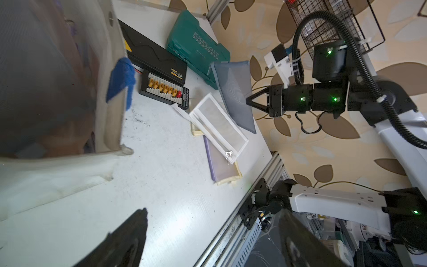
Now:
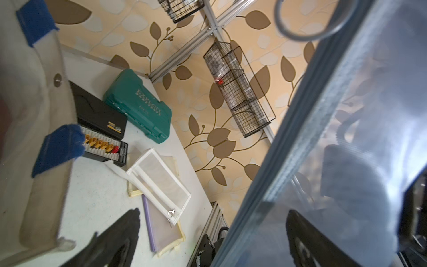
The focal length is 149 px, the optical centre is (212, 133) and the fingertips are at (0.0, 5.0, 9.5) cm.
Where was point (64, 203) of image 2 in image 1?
[122, 121]
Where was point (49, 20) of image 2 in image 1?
out of view
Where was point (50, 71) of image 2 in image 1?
[105, 11]
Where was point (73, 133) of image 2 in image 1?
[124, 65]
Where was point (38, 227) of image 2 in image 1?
[110, 135]
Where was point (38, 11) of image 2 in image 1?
out of view
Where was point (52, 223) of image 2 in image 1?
[116, 134]
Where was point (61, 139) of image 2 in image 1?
[119, 71]
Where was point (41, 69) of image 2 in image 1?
[101, 12]
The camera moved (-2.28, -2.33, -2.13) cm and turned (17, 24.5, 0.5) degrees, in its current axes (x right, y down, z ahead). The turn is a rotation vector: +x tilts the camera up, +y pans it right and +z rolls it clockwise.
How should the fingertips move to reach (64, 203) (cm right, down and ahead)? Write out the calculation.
Match in image 1: (122, 121)
Lens distortion: small
Corrected for the turn = (122, 121) rotated by (-17, -24.5, -0.5) degrees = (-11, 174)
Shift in x = -11 − 64 = -75 px
Pixels from centre = -11 − 212 = -223 px
Depth = (focal length × move right − pixels from centre × move ahead) ÷ shift = (149 × (-2.28) − (-223) × (-2.13)) ÷ (-75) = (-339.72 − 474.99) ÷ (-75) = -814.71 ÷ (-75) = 10.9 cm
Right of the camera ≈ -10.9 cm
Down from the camera ≈ 4.9 cm
From the fingertips = (right, down, depth) − fingertips = (-10.9, 4.9, 10.9) − (0.0, 5.0, 9.5) = (-10.9, -0.1, 1.4) cm
Would the fingertips close on that exact spot? no
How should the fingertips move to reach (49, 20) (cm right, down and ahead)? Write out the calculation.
Match in image 1: out of view, so can't triangulate
Estimated depth ≈ 16.6 cm
Right of the camera ≈ -18.2 cm
Down from the camera ≈ -11.8 cm
From the fingertips = (right, down, depth) − fingertips = (-18.2, -11.8, 16.6) − (0.0, 5.0, 9.5) = (-18.2, -16.8, 7.1) cm
Would the fingertips close on that exact spot? no
